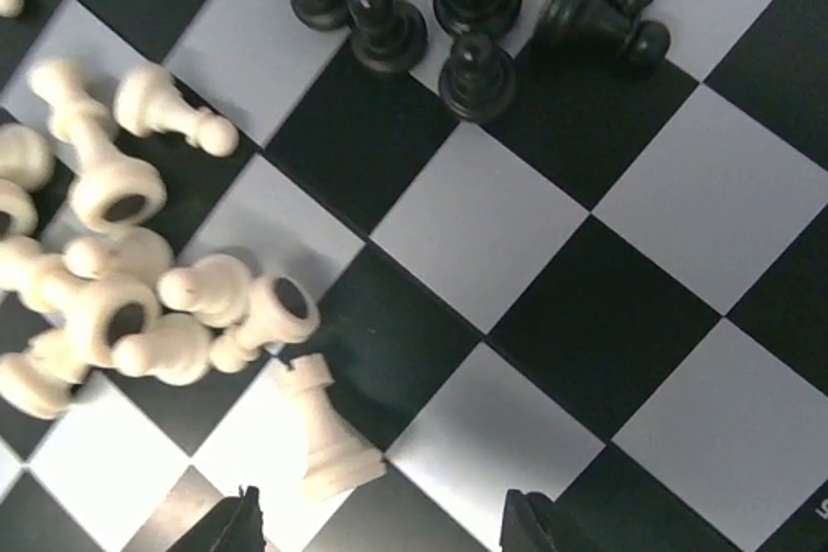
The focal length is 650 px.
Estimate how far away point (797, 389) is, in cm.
11.8
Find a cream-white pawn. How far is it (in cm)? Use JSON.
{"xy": [283, 313], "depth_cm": 12.5}
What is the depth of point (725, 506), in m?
0.121
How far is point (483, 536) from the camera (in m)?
0.131
